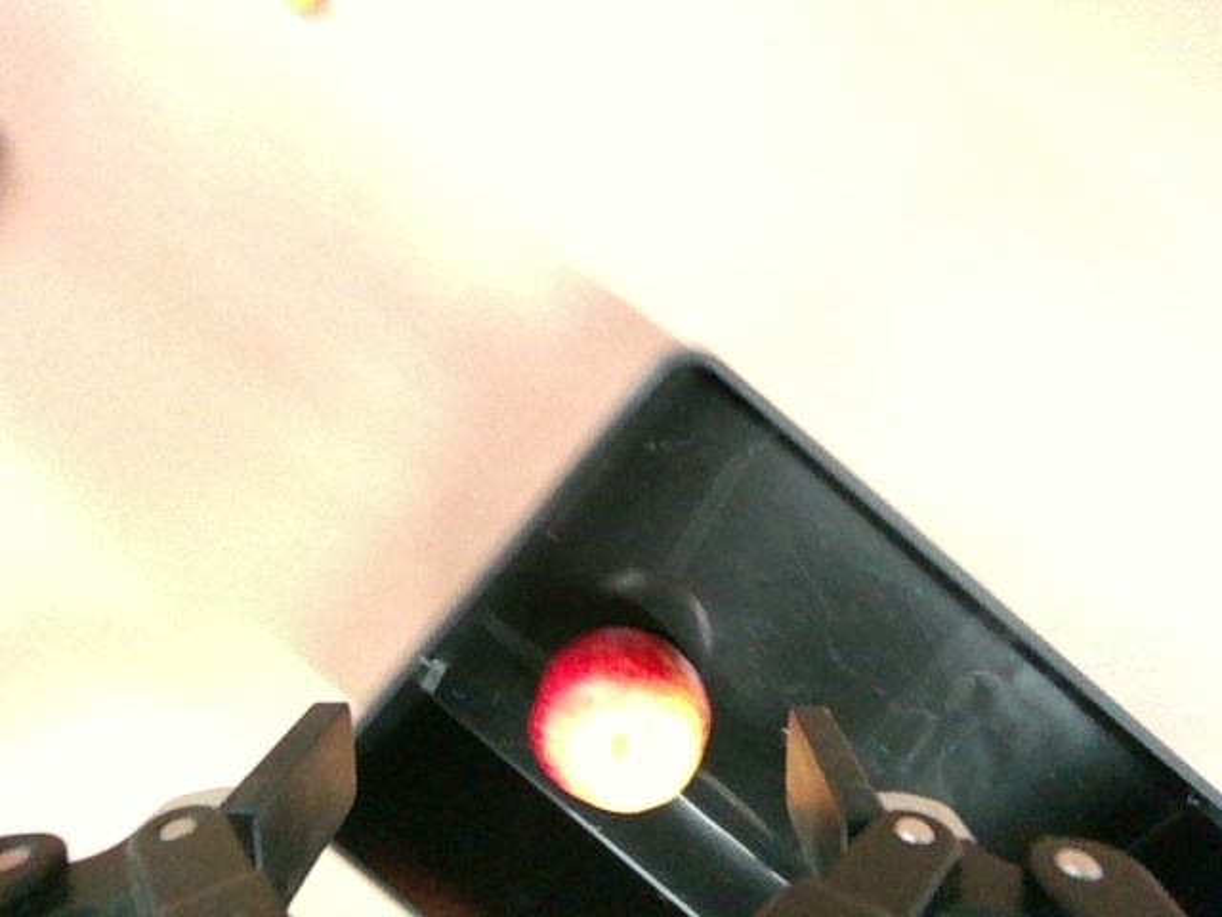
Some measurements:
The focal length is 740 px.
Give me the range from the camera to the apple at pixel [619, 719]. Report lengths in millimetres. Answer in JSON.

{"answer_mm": 293}

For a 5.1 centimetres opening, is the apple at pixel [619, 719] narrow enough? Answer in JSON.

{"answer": false}

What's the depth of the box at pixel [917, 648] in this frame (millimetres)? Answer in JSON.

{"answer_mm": 334}

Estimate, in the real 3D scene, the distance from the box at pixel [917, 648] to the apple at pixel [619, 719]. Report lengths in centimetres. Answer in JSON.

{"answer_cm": 14.3}

